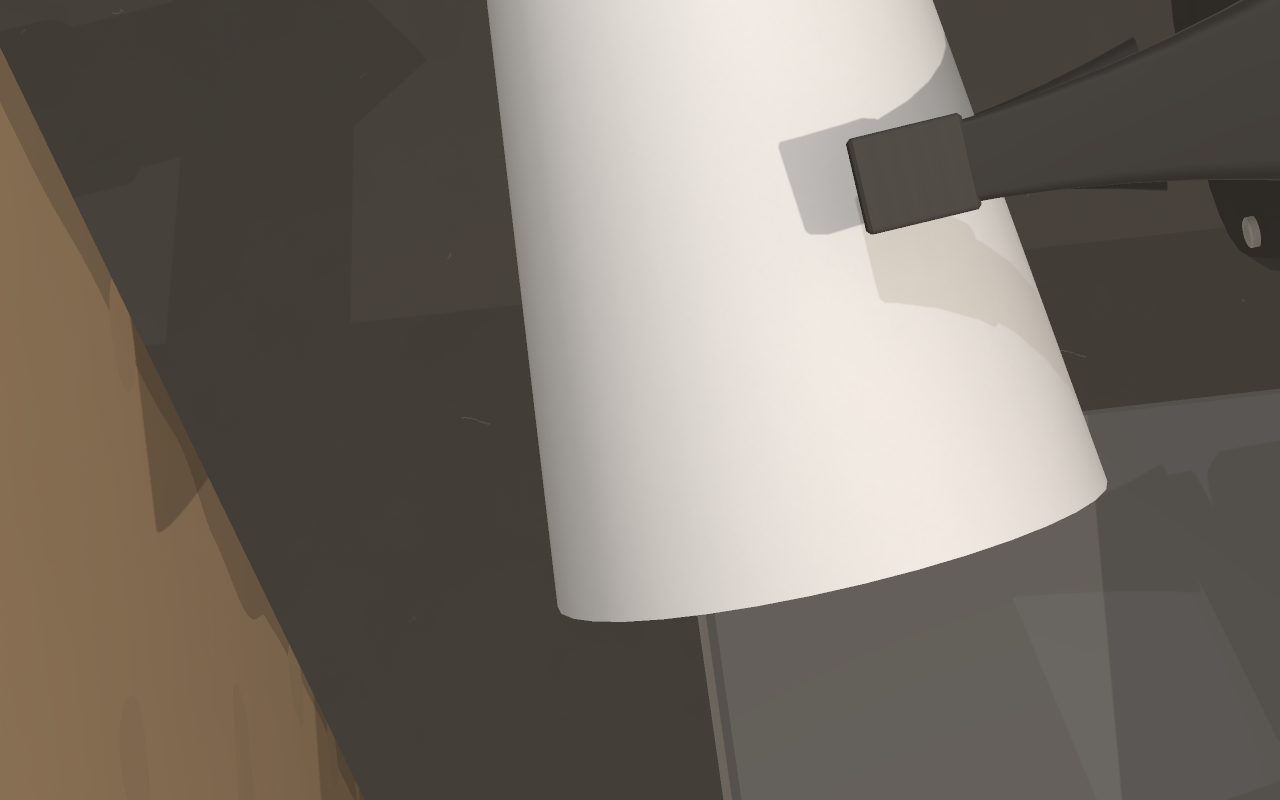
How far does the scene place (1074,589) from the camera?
1.729 ft

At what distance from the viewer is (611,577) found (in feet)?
1.028

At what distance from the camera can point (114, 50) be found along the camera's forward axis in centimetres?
138.4

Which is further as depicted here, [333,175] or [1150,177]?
[333,175]

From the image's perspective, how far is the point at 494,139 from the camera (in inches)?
53.67

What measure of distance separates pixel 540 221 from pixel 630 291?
0.068ft

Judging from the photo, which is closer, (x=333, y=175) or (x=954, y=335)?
(x=954, y=335)

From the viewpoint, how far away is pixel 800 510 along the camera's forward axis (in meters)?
0.298

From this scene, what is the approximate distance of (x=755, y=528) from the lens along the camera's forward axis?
0.982ft

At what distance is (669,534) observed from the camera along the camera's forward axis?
305mm

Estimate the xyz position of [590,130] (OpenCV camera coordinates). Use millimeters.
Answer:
(-7, -37, 308)

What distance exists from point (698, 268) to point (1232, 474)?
0.906 ft

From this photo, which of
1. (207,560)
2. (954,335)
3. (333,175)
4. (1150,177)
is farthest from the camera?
(333,175)

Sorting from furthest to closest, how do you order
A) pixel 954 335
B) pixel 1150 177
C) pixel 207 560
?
pixel 207 560
pixel 954 335
pixel 1150 177

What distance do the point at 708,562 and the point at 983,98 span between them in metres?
1.115

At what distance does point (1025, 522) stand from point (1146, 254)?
106.9 cm

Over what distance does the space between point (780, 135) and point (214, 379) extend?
3.398 ft

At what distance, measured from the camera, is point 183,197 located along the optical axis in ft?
4.415

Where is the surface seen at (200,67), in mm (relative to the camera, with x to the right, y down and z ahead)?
(-274, -207, 1380)

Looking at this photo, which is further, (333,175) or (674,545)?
(333,175)

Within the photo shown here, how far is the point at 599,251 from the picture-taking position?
308 mm

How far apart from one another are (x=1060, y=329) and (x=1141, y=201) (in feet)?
0.336

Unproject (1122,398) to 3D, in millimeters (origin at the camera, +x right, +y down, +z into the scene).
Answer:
(284, -1, 1302)
